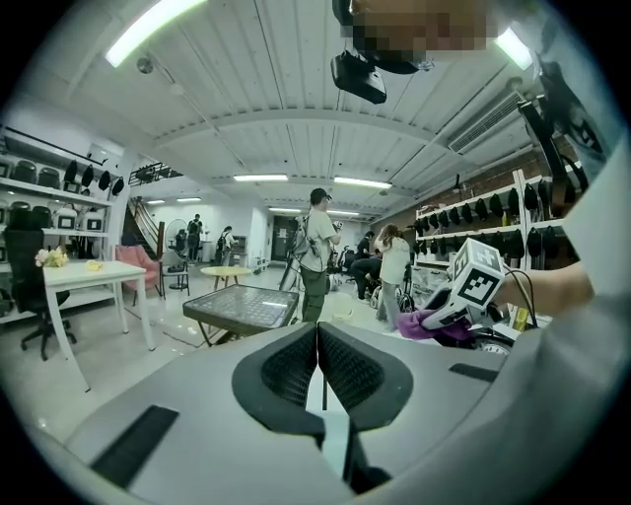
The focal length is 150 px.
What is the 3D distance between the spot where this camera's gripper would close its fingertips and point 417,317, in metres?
0.28

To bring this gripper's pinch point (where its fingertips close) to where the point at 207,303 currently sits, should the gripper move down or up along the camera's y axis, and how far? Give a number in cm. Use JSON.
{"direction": "down", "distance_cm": 28.5}

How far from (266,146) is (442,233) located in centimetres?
362.0

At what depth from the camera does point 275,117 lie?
5.279 ft

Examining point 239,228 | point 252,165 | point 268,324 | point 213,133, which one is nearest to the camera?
point 268,324

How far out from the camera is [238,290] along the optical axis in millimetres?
1127

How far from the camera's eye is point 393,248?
1.83 m

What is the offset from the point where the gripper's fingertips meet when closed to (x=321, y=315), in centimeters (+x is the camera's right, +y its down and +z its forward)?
(11.7, 106.1, 227.6)

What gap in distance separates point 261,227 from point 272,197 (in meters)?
1.19

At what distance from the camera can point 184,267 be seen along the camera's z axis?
238.2cm

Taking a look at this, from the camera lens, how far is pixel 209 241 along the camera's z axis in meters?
4.72

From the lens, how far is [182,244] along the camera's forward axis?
4.08m

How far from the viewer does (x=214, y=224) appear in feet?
15.57

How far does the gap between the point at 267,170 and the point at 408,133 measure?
3152 millimetres

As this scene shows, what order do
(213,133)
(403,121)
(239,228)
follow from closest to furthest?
1. (403,121)
2. (213,133)
3. (239,228)

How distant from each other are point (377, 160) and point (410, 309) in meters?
2.92

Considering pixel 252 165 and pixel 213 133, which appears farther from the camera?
pixel 252 165

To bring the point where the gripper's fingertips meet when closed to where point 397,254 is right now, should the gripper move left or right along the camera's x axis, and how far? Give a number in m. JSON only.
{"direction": "right", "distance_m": 1.089}

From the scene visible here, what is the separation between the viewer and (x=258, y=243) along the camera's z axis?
537.2 centimetres

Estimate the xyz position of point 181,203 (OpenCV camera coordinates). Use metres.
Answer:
(-5.240, -1.804, 4.604)

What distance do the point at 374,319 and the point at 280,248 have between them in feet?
12.93

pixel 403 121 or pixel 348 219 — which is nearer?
pixel 403 121

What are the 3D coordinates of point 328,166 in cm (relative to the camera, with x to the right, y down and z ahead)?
(32.6, -189.1, 312.4)

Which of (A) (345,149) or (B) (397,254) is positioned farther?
(A) (345,149)

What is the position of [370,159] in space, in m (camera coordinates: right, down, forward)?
(1.129, -1.826, 2.651)

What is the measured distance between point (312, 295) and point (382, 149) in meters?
2.73

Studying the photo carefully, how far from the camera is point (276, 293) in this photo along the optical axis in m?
1.20
